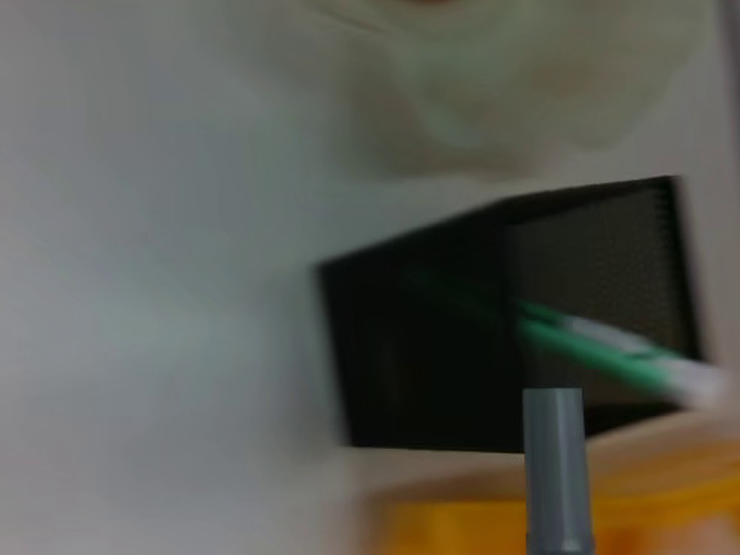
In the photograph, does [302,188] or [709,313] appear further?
[709,313]

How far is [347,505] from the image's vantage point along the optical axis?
13.02 inches

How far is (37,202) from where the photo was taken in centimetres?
28.8

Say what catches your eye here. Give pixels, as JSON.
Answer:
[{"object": "knife", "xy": [557, 514]}, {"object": "black mesh pen holder", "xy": [514, 313]}]

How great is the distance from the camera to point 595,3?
399mm

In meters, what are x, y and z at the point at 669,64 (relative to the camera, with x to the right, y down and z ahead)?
(0.120, -0.085, 0.367)

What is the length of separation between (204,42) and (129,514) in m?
0.17

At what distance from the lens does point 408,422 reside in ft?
0.96

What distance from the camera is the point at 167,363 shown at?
0.992 feet

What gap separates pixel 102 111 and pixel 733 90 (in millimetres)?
332

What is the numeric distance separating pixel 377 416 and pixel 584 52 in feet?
0.61

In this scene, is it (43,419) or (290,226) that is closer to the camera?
(43,419)

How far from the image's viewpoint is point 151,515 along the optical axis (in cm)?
29.2

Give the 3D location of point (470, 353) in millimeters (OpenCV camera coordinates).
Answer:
(29, 22, 261)

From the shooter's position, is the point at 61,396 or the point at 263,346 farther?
the point at 263,346

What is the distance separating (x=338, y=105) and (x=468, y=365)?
13.9 centimetres

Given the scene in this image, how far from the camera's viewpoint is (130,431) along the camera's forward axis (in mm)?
293

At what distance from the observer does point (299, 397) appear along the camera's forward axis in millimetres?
327
